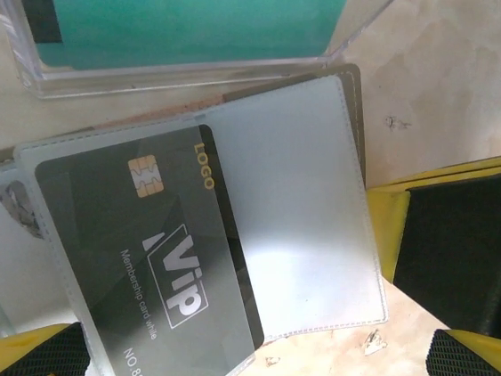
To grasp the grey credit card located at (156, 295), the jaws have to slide left.
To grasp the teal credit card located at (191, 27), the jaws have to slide left.
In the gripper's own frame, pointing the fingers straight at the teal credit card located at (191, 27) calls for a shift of 19 millimetres left and 77 millimetres up.
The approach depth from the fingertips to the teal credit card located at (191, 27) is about 44 millimetres.
